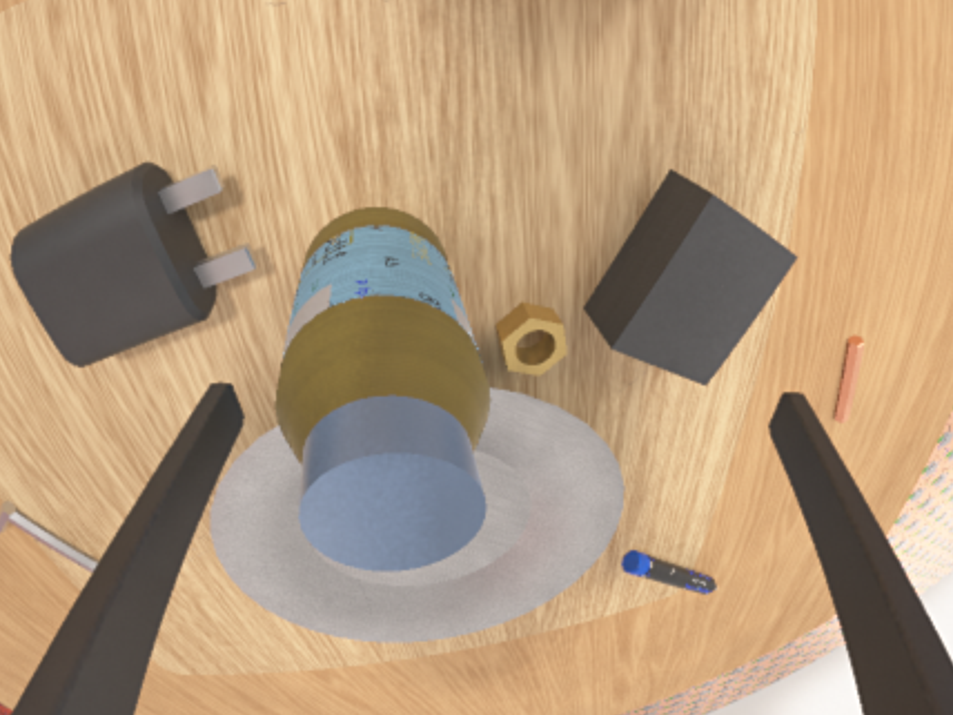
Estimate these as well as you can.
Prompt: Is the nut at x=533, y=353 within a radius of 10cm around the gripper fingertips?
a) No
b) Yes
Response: b

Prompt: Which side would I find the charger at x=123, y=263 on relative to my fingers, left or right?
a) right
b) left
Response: b

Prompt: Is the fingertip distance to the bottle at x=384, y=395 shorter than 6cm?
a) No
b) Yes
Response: b

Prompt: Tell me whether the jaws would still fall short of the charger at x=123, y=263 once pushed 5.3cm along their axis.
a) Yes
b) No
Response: b

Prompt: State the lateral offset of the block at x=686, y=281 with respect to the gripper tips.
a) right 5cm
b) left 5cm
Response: a

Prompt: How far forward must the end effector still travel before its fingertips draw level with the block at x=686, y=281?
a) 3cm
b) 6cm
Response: b

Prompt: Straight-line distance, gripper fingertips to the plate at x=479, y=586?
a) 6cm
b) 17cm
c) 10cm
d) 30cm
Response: b

